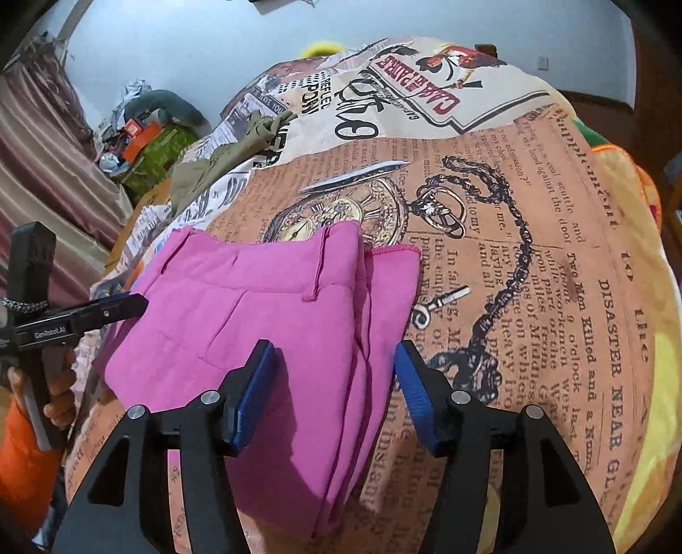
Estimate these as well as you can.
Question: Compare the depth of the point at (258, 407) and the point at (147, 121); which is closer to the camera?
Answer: Closer: the point at (258, 407)

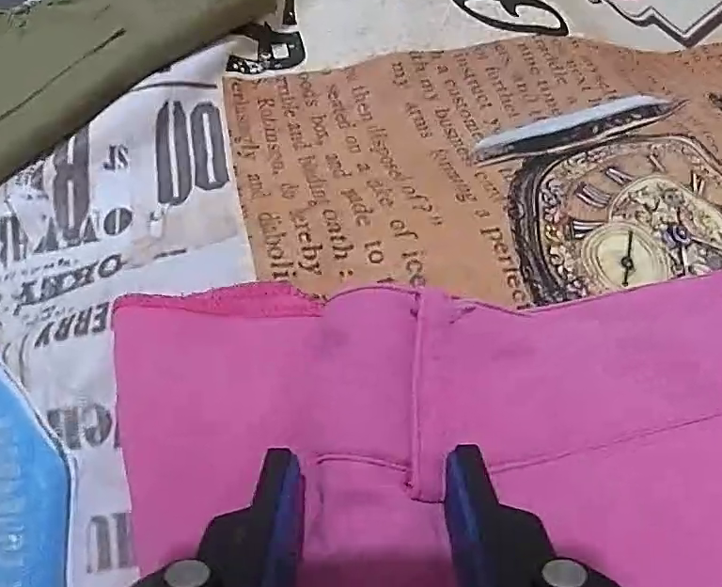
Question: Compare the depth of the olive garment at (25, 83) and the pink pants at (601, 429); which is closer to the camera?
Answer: Closer: the pink pants

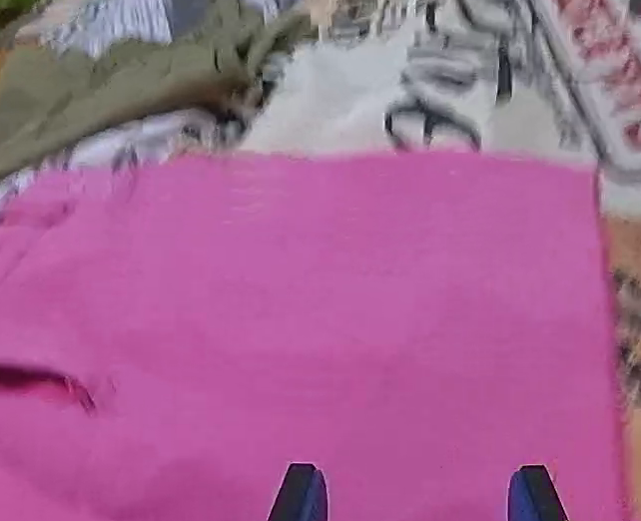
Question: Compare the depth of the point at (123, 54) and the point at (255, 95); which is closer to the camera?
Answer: Closer: the point at (255, 95)

